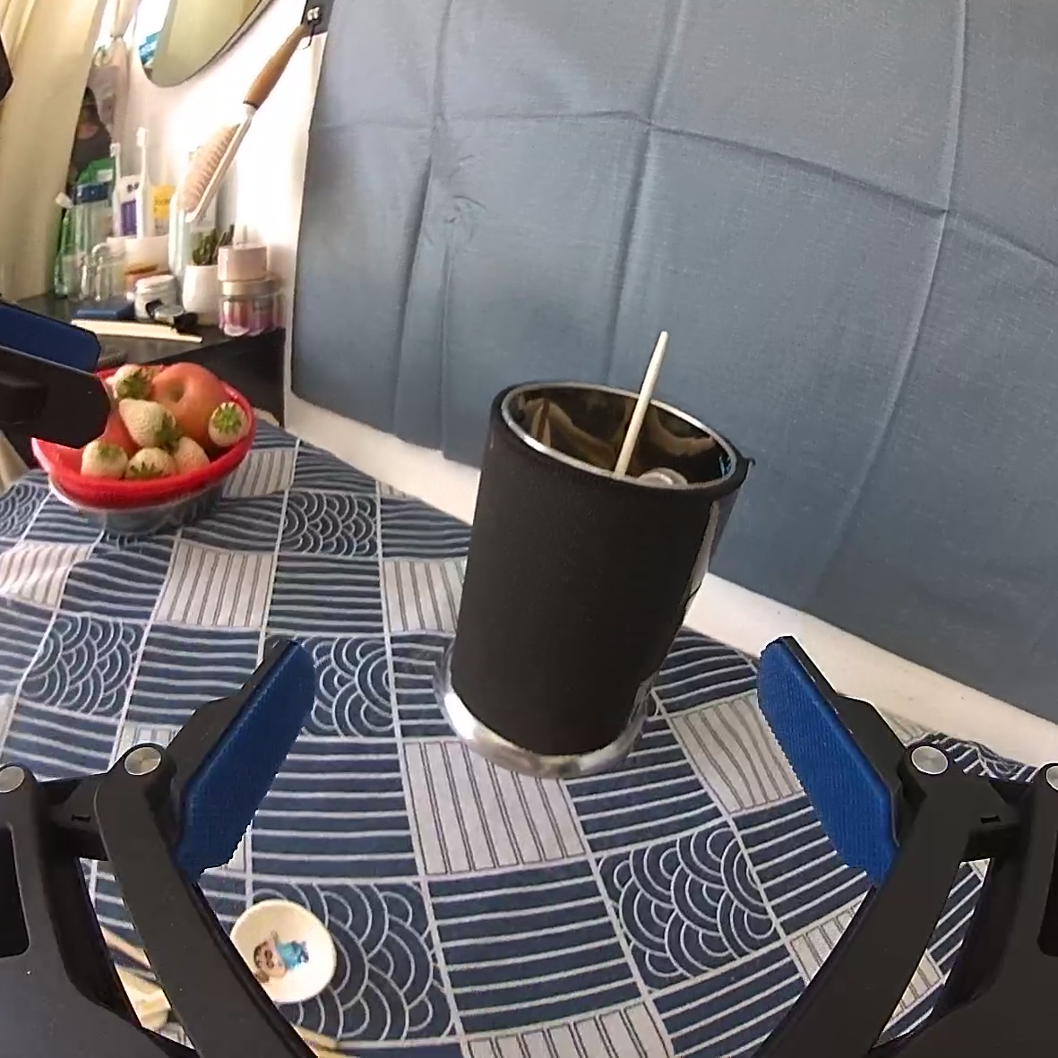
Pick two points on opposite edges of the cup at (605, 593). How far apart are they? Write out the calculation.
True size ≈ 9.4 cm
Endpoints: (471, 538), (681, 624)
Apparent size = √((681 - 471)² + (624 - 538)²) = 227 px
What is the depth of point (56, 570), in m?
0.268
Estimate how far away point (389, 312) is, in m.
0.483
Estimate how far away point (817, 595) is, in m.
0.365
